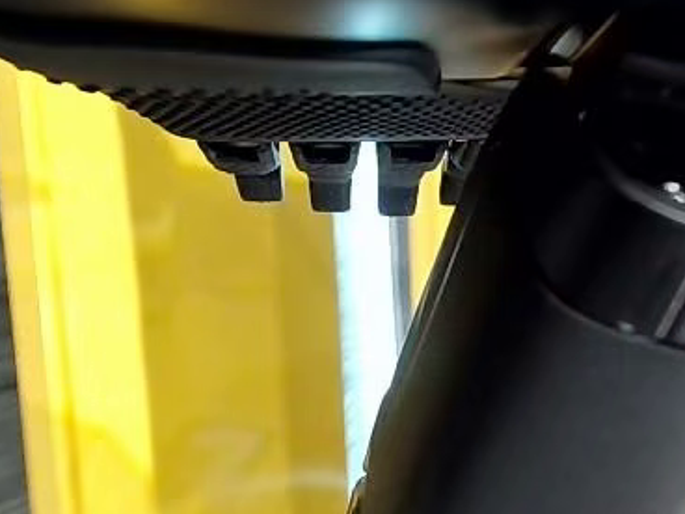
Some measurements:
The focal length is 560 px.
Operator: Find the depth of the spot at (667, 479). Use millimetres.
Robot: About 64mm
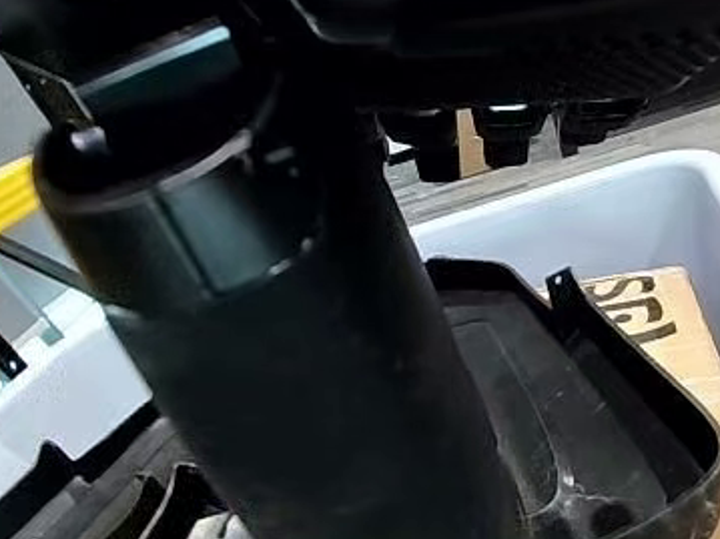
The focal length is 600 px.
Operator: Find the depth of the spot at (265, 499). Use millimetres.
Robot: About 69mm
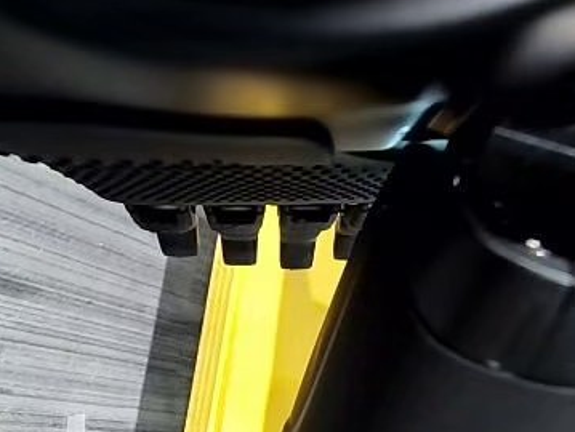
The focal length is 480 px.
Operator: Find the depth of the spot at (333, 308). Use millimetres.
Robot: About 74mm
